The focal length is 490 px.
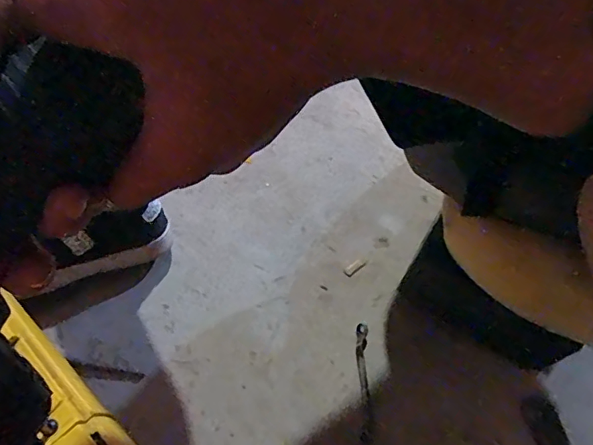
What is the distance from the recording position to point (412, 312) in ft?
2.19

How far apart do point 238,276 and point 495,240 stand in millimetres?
315

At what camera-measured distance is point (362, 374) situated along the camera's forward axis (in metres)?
0.61

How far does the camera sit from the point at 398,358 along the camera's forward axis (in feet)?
2.05

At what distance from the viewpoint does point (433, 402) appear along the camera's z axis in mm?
603

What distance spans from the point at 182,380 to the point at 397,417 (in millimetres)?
252

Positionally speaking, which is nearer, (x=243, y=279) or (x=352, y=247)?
(x=243, y=279)

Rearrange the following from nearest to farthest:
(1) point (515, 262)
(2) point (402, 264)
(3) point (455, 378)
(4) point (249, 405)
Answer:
(1) point (515, 262), (4) point (249, 405), (3) point (455, 378), (2) point (402, 264)

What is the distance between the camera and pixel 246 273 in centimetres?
65.7

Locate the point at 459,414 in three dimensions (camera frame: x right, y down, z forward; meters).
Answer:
(0.187, 0.222, 0.598)

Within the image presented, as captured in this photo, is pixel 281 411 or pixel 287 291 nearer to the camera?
pixel 281 411

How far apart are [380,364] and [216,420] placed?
0.682ft

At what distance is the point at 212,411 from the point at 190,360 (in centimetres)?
6.6

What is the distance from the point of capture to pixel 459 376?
62.2cm

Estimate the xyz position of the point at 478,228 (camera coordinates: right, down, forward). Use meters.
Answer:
(0.186, 0.006, 0.528)

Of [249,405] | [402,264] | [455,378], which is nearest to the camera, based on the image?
[249,405]

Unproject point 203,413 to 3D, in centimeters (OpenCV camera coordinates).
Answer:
(-10.5, 21.4, 54.5)

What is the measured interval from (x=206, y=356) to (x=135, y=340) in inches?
3.44

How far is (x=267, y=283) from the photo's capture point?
657 mm

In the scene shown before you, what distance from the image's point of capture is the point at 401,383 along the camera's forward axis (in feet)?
2.00

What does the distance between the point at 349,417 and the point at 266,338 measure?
0.13 meters

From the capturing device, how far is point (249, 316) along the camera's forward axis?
0.63m

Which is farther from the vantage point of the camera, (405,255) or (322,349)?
(405,255)
